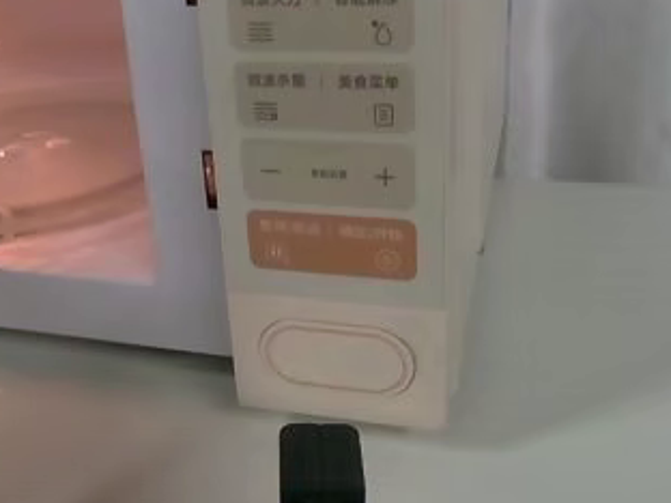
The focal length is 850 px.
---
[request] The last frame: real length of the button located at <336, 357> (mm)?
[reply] 57
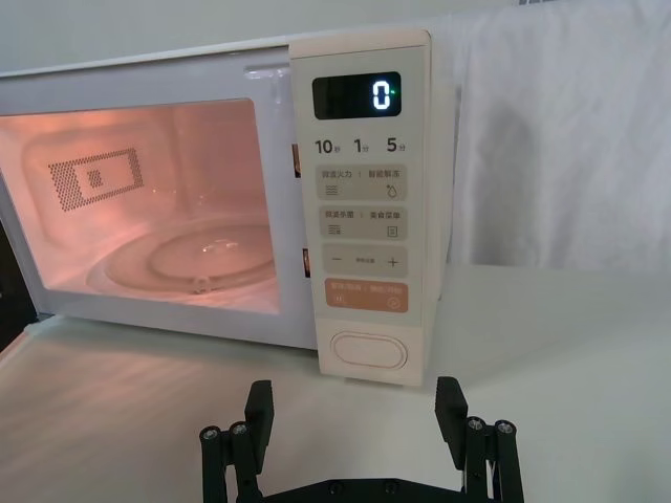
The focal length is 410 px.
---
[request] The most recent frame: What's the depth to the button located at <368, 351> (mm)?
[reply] 306
